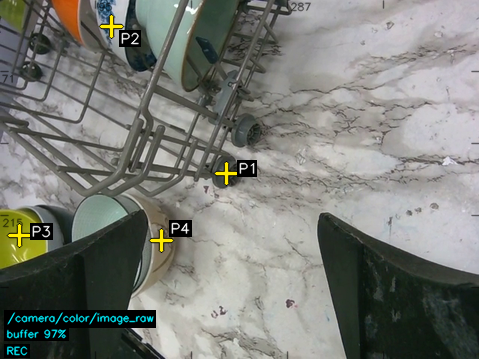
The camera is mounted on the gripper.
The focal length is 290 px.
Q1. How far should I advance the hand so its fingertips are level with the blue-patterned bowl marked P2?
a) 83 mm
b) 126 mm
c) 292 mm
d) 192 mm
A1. d)

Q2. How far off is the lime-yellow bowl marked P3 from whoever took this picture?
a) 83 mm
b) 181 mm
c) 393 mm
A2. c)

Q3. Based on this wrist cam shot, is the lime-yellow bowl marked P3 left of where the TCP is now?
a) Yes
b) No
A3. a)

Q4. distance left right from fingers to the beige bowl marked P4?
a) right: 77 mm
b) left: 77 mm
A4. b)

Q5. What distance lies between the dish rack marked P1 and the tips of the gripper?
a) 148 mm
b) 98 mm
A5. a)

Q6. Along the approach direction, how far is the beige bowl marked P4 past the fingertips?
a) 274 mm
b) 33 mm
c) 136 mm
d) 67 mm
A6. d)

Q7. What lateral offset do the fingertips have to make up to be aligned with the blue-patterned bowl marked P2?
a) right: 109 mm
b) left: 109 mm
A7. b)

